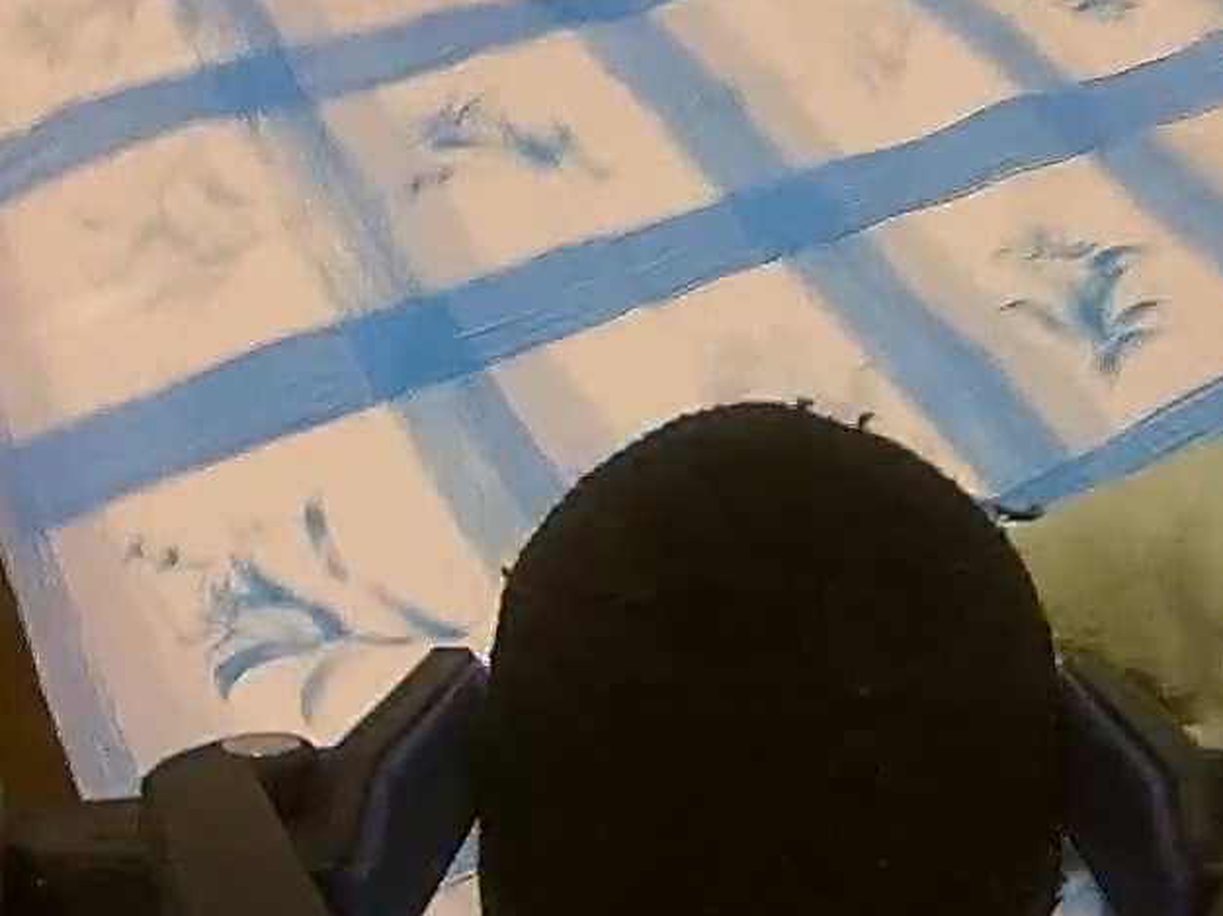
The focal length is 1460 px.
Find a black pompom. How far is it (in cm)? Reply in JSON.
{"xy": [764, 731], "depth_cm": 12.3}
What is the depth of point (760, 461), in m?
0.13
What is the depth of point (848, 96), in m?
0.44
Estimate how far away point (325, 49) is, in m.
0.42
